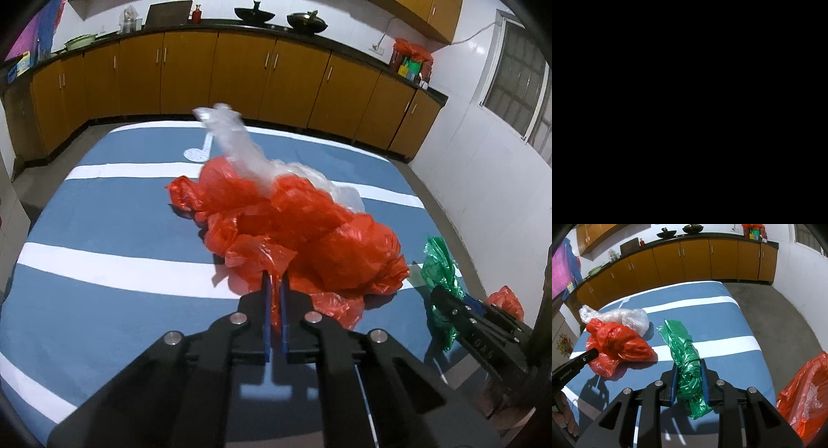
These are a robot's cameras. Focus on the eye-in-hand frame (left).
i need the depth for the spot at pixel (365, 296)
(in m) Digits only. 0.165
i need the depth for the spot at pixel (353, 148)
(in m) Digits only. 0.376
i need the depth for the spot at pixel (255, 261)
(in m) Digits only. 0.123
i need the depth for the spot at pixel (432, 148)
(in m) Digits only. 1.477
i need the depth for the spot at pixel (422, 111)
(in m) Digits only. 1.327
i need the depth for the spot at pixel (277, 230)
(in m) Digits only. 0.123
